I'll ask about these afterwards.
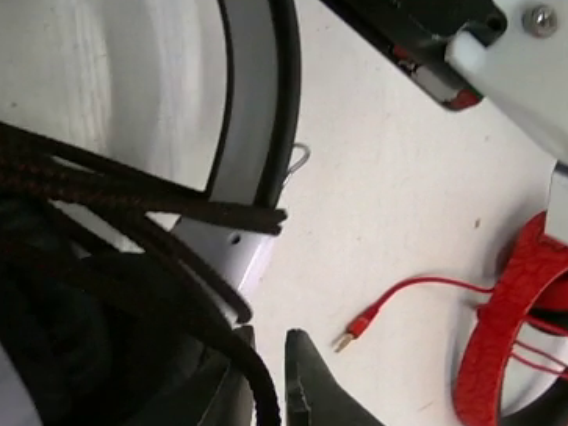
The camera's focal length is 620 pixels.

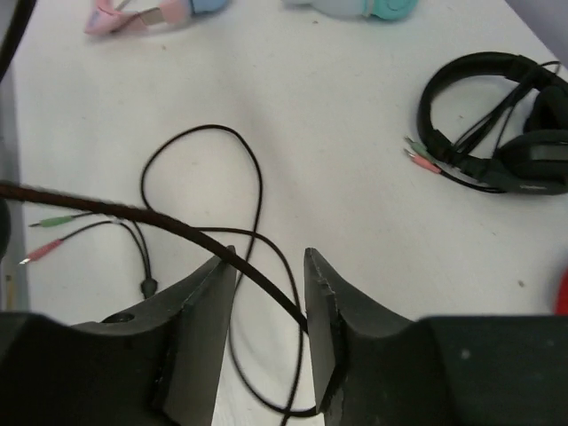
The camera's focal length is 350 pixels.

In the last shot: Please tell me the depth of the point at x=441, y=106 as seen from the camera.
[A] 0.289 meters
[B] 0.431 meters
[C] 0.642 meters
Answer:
B
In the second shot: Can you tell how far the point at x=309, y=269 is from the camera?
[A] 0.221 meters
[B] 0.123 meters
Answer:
B
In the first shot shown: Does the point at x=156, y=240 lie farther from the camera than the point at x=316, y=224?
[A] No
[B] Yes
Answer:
A
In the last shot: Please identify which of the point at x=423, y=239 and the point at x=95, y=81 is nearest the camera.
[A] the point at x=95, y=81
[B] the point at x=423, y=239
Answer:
B
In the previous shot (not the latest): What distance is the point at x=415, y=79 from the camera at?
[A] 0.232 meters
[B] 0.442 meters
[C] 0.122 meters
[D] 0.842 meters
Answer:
C
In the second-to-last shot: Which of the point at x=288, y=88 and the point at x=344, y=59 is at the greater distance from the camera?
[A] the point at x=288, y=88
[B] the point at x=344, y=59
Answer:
B
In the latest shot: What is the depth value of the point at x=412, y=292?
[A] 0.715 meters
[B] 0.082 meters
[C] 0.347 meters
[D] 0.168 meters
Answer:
C
